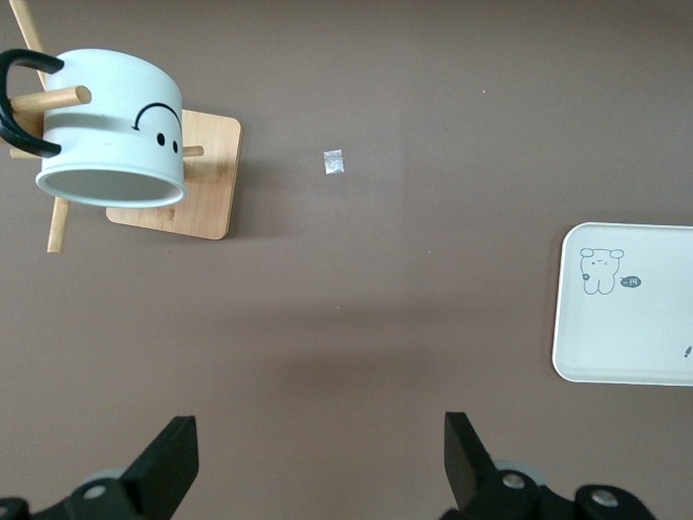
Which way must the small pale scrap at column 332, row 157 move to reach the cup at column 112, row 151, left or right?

left

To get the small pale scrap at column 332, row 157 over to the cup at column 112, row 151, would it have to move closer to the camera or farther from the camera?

closer

